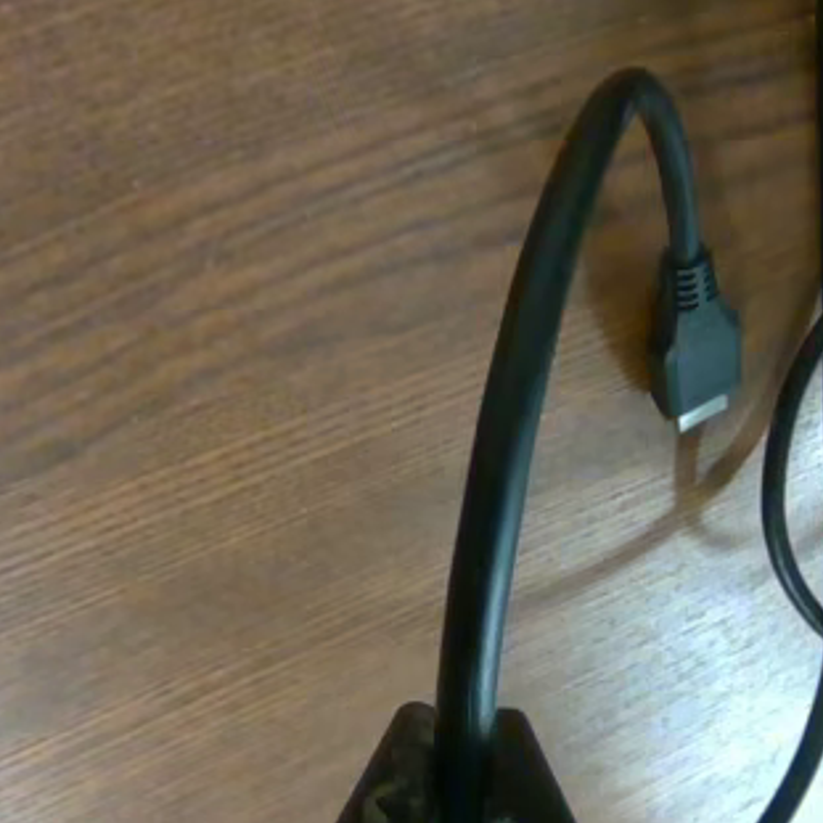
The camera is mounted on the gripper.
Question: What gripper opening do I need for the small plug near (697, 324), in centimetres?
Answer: about 2.2 centimetres

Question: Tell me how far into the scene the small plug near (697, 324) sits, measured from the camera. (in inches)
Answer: about 7.7 inches

